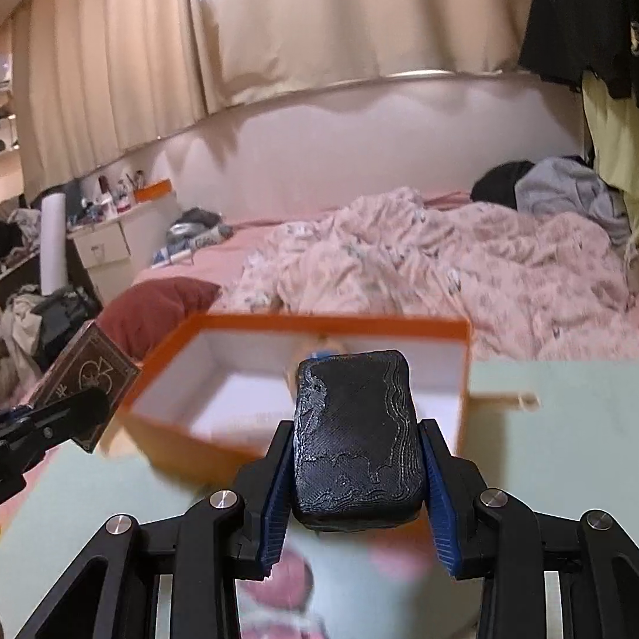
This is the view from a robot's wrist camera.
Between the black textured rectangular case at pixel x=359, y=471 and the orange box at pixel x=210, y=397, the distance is 10 inches.
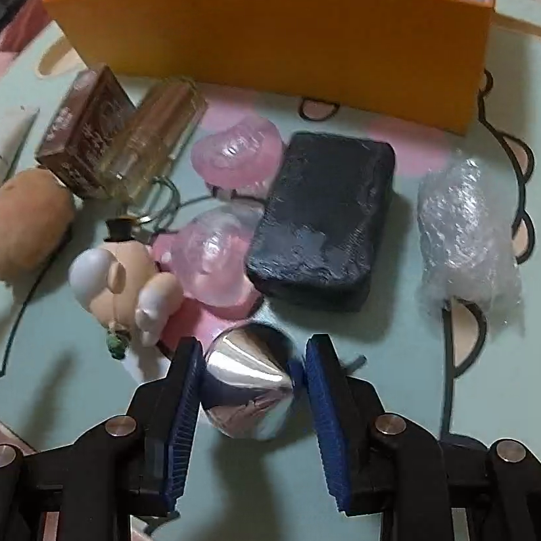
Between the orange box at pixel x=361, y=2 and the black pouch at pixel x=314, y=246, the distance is 3 inches.
